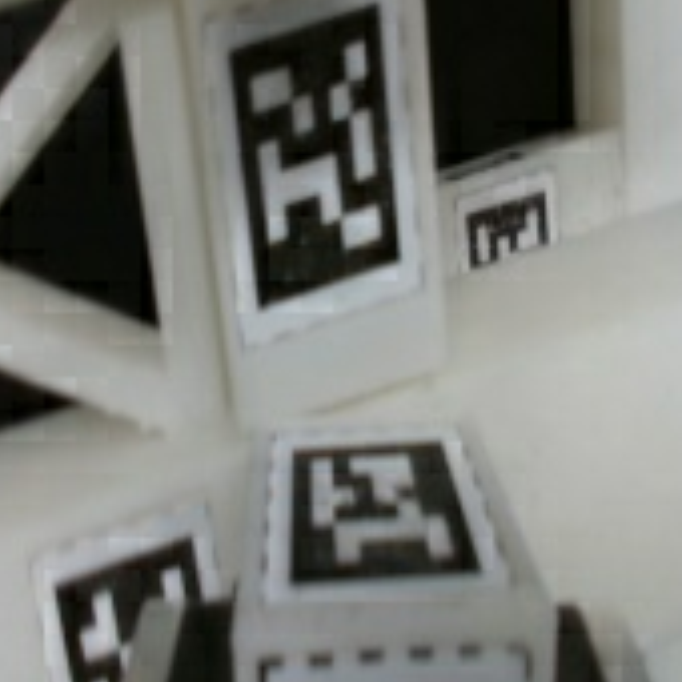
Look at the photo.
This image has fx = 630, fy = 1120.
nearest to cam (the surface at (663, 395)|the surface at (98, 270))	the surface at (663, 395)
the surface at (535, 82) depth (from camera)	18.4 cm
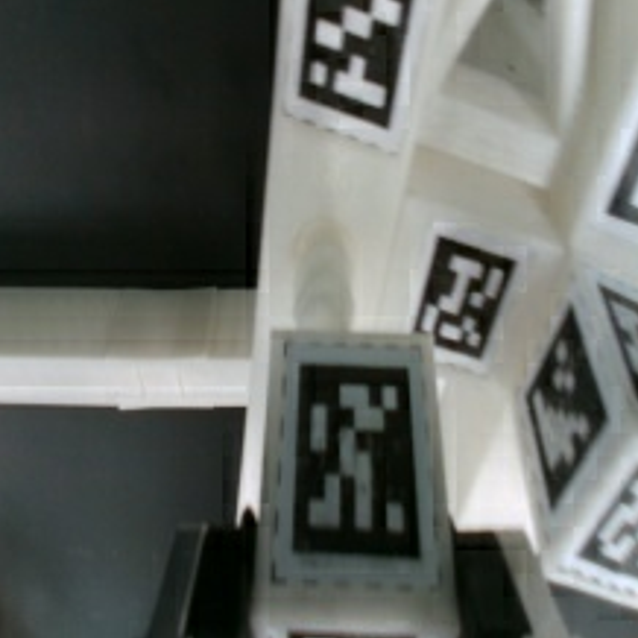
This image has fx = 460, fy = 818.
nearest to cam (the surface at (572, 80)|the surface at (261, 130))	the surface at (572, 80)
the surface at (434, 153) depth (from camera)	11.2 cm
